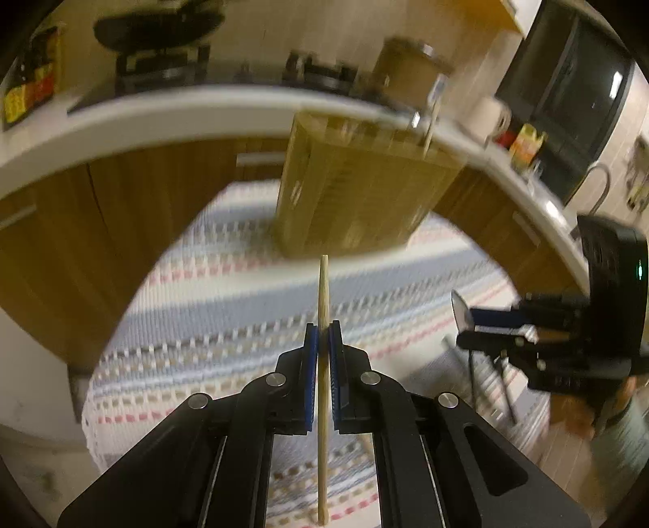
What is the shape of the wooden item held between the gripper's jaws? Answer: Long, thin and straight
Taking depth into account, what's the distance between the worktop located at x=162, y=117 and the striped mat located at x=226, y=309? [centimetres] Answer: 23.9 centimetres
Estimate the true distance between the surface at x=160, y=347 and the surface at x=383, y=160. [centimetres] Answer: 24.1 centimetres
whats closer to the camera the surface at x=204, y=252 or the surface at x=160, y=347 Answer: the surface at x=160, y=347
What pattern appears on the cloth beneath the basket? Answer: The cloth has woven stripes in white, grey-blue and pink, with rows of small dash-like marks.
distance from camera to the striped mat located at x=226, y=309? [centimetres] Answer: 20.9 centimetres
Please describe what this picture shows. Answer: A black gripper holds a light-coloured wooden stick above a cloth-covered surface bearing a basket and utensils, in a kitchen with wooden cabinets and a pale countertop, while another black gripper device is visible at the right.
